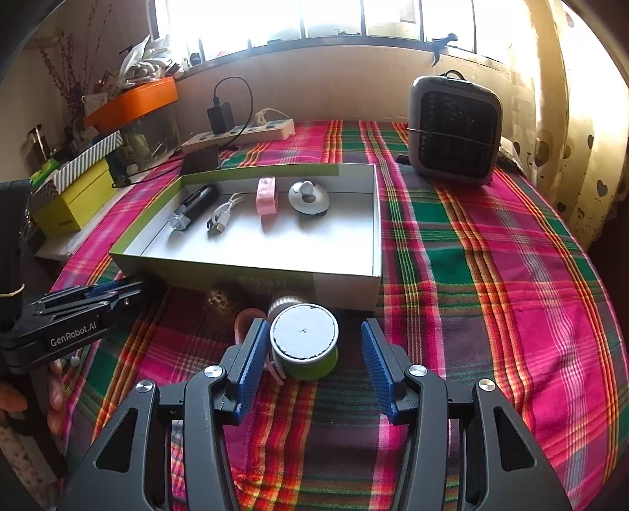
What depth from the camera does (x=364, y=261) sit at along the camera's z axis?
183 mm

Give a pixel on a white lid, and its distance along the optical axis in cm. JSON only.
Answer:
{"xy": [304, 331], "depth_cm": 11.6}

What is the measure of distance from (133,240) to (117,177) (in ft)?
1.488

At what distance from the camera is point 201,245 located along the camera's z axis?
218 millimetres

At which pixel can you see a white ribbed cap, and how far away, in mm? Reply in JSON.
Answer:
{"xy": [286, 301], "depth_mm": 132}

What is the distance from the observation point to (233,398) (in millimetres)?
69

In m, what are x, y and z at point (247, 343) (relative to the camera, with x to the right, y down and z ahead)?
(-0.028, 0.034, 0.096)

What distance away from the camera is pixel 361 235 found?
0.204 m

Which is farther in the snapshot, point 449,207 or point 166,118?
point 166,118

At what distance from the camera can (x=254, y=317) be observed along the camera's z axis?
14.3 cm

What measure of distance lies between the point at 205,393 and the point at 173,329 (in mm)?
116

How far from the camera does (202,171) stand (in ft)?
1.099

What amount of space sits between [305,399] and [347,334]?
0.157 ft

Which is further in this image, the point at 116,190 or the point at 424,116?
the point at 116,190

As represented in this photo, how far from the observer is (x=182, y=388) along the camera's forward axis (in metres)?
0.070

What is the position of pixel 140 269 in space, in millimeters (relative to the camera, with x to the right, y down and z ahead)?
(-153, 5, 176)

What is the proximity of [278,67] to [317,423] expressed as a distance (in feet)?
2.148

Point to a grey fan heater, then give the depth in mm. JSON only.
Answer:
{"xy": [454, 129], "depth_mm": 209}

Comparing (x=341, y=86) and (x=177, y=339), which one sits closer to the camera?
(x=177, y=339)

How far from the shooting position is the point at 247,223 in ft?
0.765
